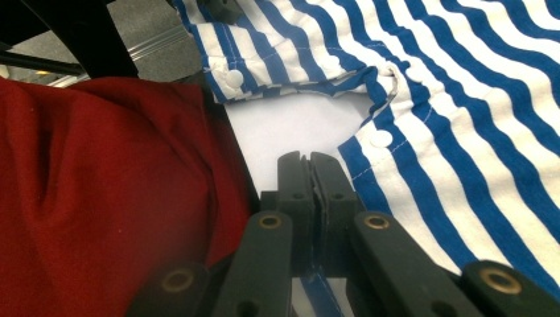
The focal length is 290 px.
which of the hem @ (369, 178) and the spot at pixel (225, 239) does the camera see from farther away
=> The spot at pixel (225, 239).
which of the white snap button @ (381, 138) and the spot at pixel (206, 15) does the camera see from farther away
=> The spot at pixel (206, 15).
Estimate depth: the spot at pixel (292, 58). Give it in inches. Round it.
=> 6 in.
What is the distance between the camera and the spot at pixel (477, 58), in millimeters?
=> 141 mm.
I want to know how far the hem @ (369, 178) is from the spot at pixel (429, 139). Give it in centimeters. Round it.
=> 3 cm.
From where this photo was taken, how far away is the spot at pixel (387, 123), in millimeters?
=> 131 mm.
